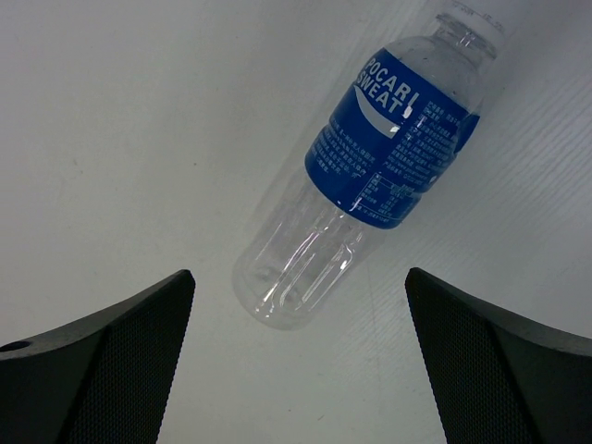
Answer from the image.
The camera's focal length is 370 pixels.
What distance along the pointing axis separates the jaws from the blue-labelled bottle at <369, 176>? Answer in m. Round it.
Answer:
0.05
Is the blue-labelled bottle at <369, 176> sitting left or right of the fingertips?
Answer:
right
